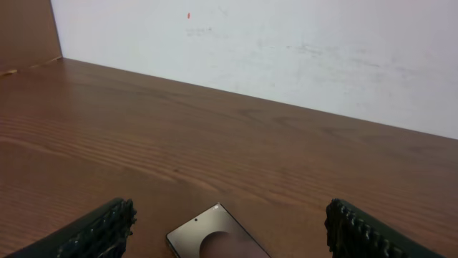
Q1. To reach the phone, how far do I go left or right, up or down, forward or back in mm? Reply in plain English.
A1. It's 20 mm left, 143 mm down and 103 mm forward.

